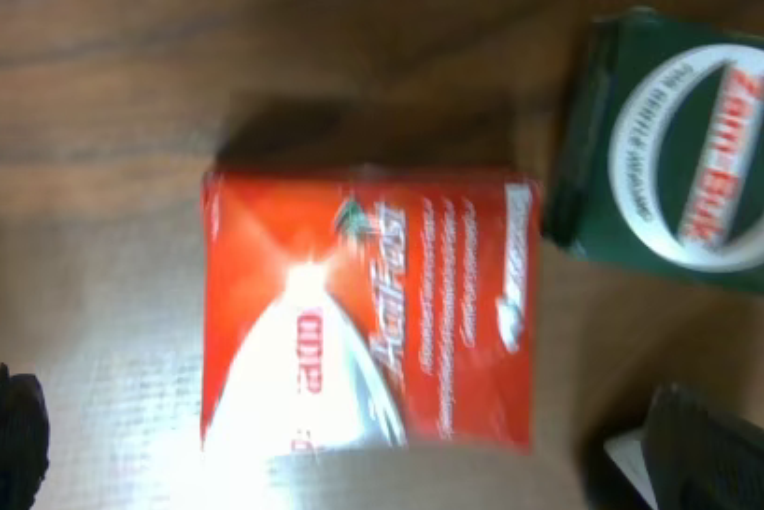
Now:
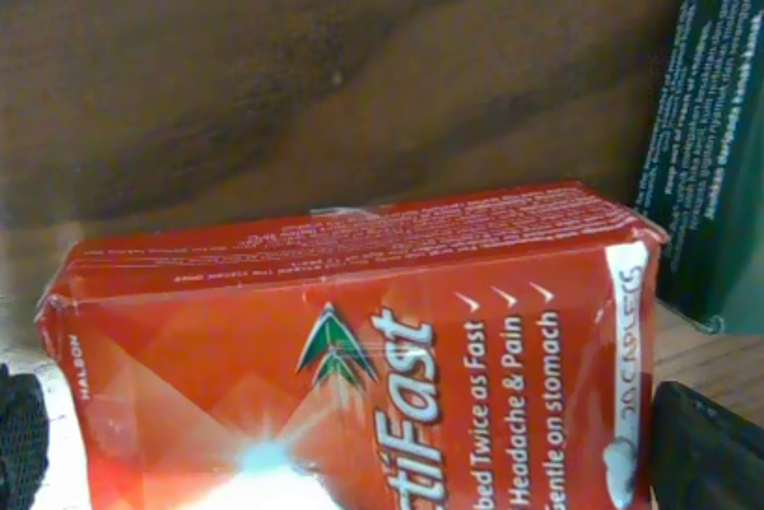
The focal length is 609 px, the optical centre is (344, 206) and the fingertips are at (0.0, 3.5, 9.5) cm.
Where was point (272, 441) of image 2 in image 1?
[312, 267]
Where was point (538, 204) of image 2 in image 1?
[483, 175]
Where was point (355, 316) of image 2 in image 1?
[365, 201]
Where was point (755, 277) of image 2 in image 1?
[599, 221]
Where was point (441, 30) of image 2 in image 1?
[440, 71]
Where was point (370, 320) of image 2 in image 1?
[373, 204]
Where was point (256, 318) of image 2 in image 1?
[312, 196]
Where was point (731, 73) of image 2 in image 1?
[592, 106]
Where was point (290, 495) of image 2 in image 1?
[318, 300]
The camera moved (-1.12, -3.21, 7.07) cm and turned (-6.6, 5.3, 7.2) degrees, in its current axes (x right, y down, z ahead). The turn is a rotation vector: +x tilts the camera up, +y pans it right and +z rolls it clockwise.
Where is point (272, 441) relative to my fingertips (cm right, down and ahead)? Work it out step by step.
Match in image 1: (312, 267)
Lens distortion: small
With the camera's turn undone = (312, 267) rotated by (6.6, -5.3, -7.2) degrees = (259, 204)
Shift in y = 204 - 441 = -237 px
Pixels from centre = 204 - 206 = -2 px
Depth = (focal length · move down - pixels from centre · move ahead) / shift = (609 · (-3.21) - (-2) · 7.07) / (-237) = (-1954.89 - (-14.14)) / (-237) = -1940.75 / (-237) = 8.2 cm
Right of the camera = (x - centre x) · depth / focal length = (272 - 344) · 8.2 / 609 = -1.0 cm
Down from the camera = (y - centre y) · depth / focal length = (441 - 206) · 8.2 / 609 = 3.2 cm
Offset = (right, down, depth) - fingertips = (-1.0, 3.2, 8.2) - (0.0, 3.5, 9.5) = (-1.0, -0.3, -1.3) cm
Would the fingertips close on that exact spot? yes
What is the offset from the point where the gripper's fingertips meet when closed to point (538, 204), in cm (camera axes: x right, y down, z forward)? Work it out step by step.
Match in image 1: (483, 175)
Lens distortion: small
With the camera's turn undone = (483, 175) rotated by (6.6, -5.3, -7.2) degrees = (417, 91)
Shift in x = 417 - 538 = -121 px
Pixels from centre = 417 - 344 = 73 px
Depth = (focal length · move right - pixels from centre · move ahead) / shift = (609 · (-1.12) - 73 · 7.07) / (-121) = (-682.08 - 516.11) / (-121) = -1198.19 / (-121) = 9.9 cm
Right of the camera = (x - centre x) · depth / focal length = (538 - 344) · 9.9 / 609 = 3.2 cm
Down from the camera = (y - centre y) · depth / focal length = (204 - 206) · 9.9 / 609 = 0.0 cm
Offset = (right, down, depth) - fingertips = (3.2, 0.0, 9.9) - (0.0, 3.5, 9.5) = (3.2, -3.5, 0.4) cm
Would the fingertips close on that exact spot? no
